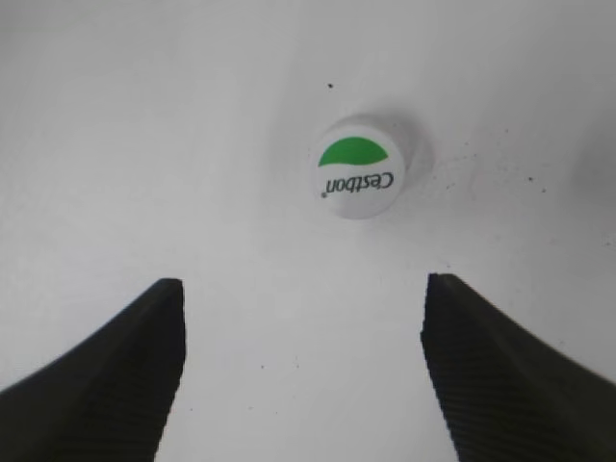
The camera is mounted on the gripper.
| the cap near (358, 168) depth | 14.7 centimeters. |
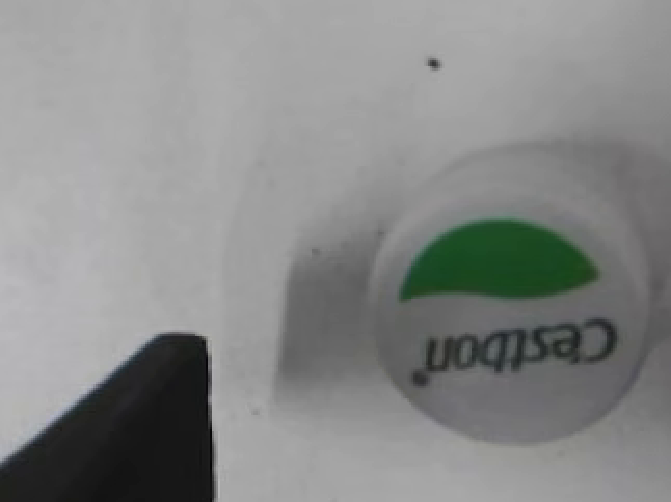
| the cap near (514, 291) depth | 11.0 centimeters. |
